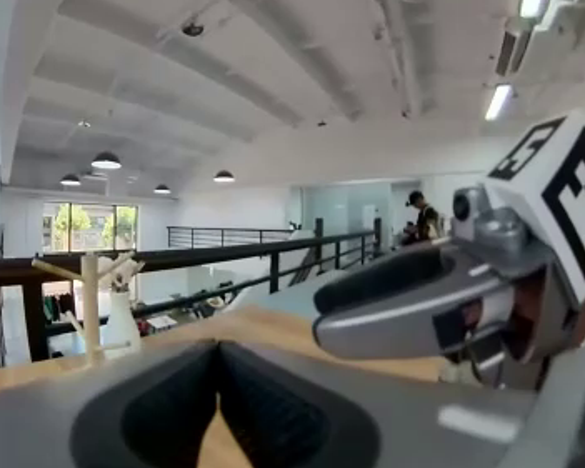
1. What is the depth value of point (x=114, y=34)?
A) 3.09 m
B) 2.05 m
B
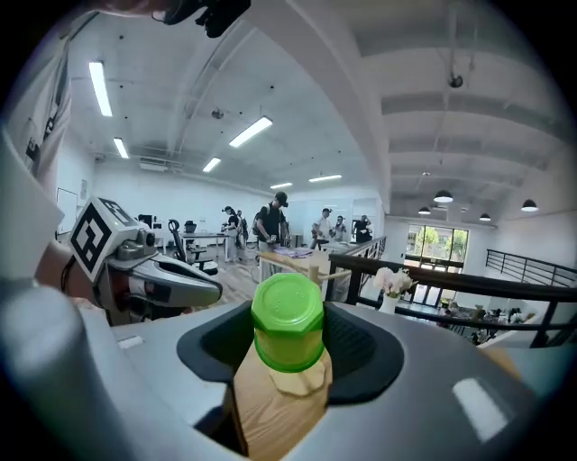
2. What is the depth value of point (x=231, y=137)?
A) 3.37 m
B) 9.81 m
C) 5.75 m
A
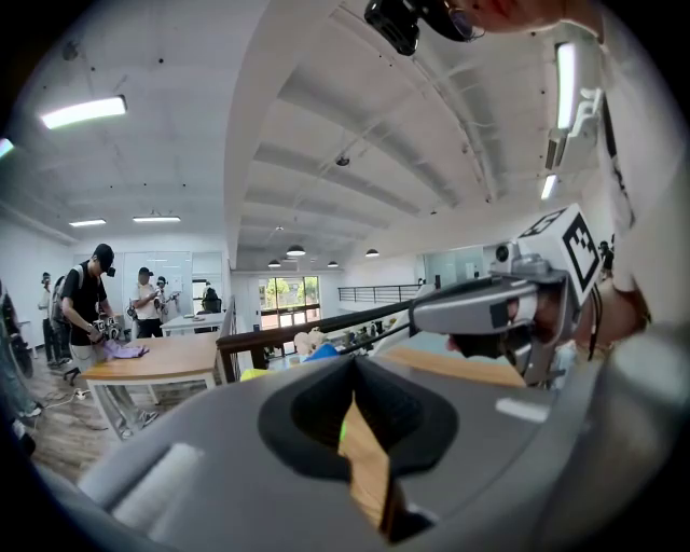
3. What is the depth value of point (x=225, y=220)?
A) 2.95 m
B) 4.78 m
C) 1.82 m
C
